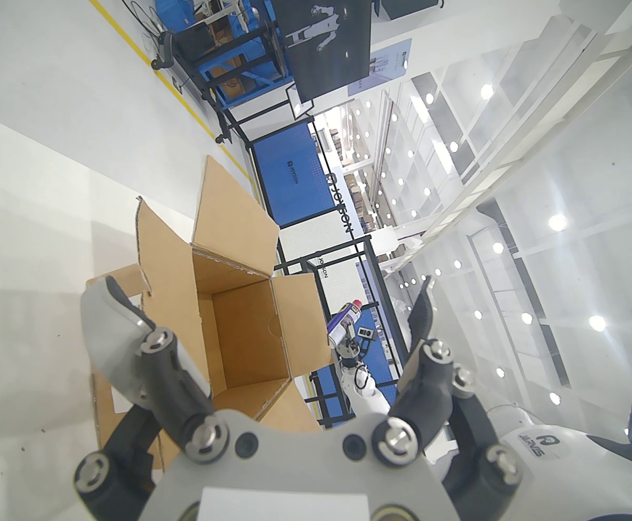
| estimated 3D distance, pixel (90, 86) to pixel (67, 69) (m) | 0.13 |
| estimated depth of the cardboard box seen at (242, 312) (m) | 0.51 |
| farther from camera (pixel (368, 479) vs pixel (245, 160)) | pixel (245, 160) |
